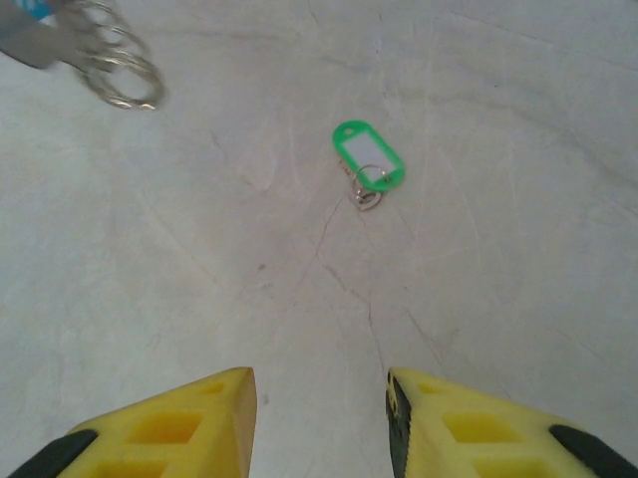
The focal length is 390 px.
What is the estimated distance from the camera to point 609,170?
0.552 feet

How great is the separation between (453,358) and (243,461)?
4.01 inches

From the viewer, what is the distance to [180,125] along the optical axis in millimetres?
246

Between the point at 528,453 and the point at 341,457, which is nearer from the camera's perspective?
the point at 528,453

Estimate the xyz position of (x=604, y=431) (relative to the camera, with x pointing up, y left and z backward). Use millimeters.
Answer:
(-67, -101, -135)

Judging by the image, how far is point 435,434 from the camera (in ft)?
0.20

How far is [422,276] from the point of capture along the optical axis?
17.2cm

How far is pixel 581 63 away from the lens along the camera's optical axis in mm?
192

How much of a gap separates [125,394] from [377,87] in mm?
206

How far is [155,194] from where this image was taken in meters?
0.23

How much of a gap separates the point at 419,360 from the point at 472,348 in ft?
0.07

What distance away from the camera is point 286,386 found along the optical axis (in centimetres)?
16.8

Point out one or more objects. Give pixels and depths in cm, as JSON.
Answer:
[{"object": "green key tag", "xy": [367, 159], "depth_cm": 19.9}]

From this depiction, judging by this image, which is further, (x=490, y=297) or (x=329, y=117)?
(x=329, y=117)

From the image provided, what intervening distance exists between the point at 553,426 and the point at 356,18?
0.811ft

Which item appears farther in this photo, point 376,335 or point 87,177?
point 87,177

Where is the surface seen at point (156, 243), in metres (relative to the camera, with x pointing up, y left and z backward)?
(-0.002, 0.087, -0.216)

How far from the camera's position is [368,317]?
17.1cm
